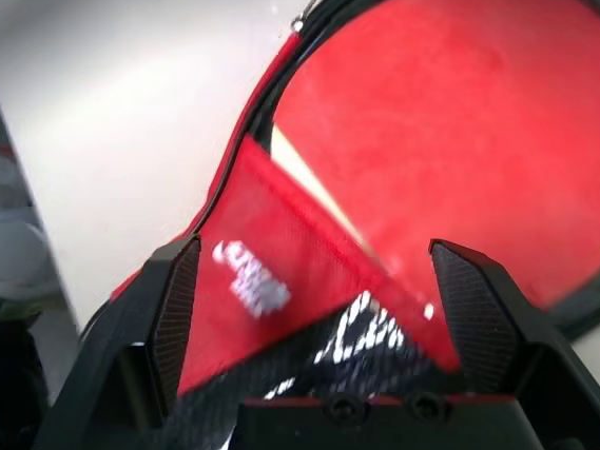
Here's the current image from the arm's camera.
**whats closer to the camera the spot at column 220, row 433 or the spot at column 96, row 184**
The spot at column 220, row 433

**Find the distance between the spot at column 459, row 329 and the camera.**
Roughly 4.5 inches

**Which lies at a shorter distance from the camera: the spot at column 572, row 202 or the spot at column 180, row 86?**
The spot at column 572, row 202

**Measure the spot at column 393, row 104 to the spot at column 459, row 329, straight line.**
Roughly 4.6 inches

